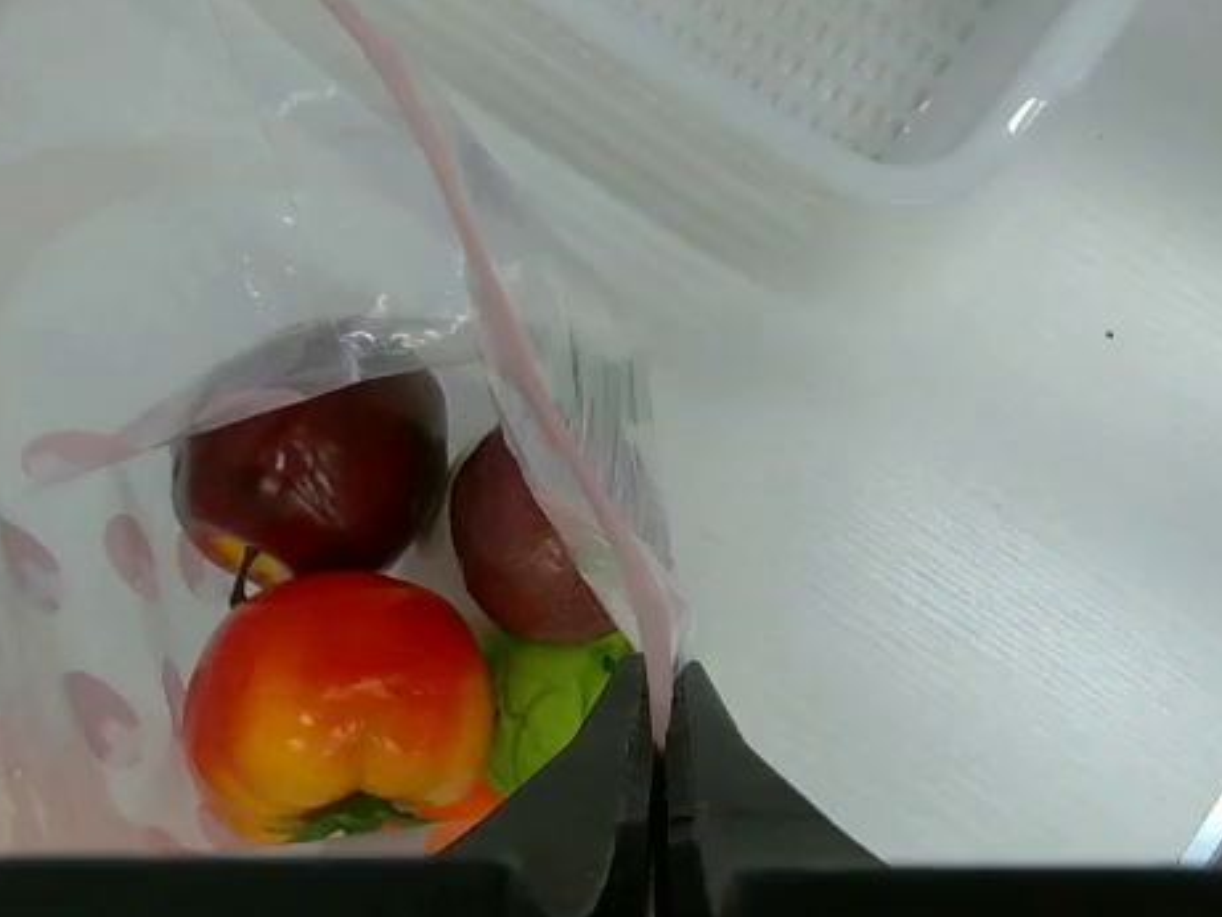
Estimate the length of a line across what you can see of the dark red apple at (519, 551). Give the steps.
Physical span ≈ 3.0 cm
Endpoints: (464, 584), (556, 530)
Span in pixels = √((556 - 464)² + (584 - 530)²) = 107 px
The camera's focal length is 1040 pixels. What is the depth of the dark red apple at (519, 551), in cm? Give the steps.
Depth = focal length · physical span / span in pixels = 1040 · 3.0 / 107 = 29.2 cm
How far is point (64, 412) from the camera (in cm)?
42.4
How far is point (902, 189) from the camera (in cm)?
29.6
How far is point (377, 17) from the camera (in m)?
0.42
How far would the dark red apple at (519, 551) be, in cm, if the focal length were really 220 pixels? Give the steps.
Depth = focal length · physical span / span in pixels = 220 · 3.0 / 107 = 6.2 cm
